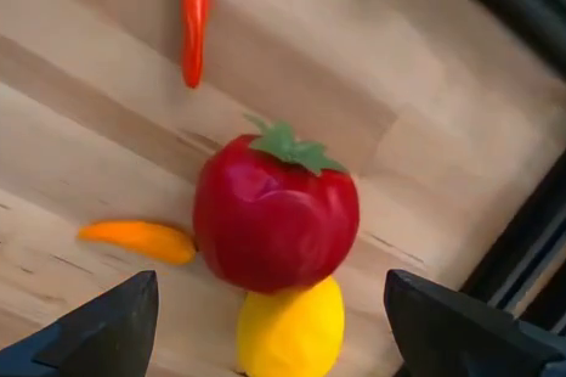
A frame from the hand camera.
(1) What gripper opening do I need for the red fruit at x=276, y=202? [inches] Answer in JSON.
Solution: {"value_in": 2.5}
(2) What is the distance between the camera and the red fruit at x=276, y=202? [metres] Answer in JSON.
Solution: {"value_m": 0.141}
